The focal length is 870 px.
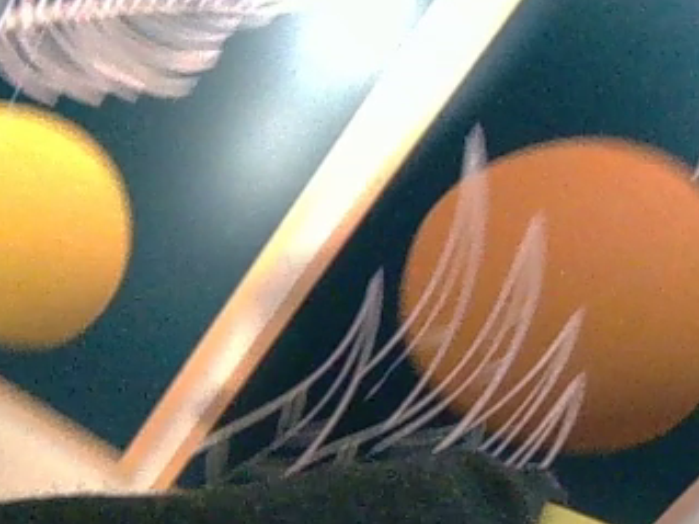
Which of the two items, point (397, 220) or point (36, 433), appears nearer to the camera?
point (397, 220)

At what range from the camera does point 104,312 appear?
64.3 centimetres

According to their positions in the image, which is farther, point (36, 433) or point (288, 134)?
point (36, 433)

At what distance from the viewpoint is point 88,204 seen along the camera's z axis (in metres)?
0.615

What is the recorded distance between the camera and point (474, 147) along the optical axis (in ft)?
1.808

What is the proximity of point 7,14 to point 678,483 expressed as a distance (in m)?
0.557

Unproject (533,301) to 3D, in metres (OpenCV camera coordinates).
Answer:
(0.126, 0.027, 0.581)

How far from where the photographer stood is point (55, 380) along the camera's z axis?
671 mm

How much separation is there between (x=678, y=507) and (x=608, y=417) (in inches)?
3.64

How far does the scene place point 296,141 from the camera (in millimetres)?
572

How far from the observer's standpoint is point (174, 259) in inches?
24.36

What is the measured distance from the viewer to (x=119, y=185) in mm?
606

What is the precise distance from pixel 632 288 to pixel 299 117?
247mm

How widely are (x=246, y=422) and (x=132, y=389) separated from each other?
8.6 centimetres

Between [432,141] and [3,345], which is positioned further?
[3,345]

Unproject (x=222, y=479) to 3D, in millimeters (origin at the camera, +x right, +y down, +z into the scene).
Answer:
(-93, 163, 676)

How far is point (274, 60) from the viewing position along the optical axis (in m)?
0.555

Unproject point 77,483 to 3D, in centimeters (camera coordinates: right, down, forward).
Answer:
(-20.4, 16.8, 69.9)

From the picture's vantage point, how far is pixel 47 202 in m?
0.620

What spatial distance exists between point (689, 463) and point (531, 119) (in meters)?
0.278

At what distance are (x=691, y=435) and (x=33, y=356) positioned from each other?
1.568 feet
